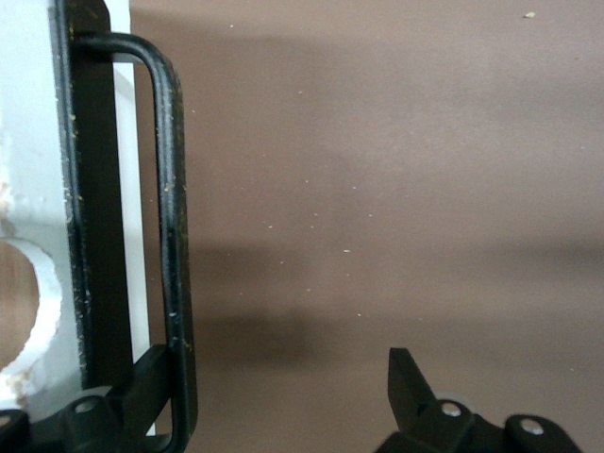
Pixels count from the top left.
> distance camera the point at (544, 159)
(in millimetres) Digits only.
276
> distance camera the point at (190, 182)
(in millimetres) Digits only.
291
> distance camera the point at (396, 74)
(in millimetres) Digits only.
274
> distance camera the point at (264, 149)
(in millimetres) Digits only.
285
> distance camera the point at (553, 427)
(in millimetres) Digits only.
96
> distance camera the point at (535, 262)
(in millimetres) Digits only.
285
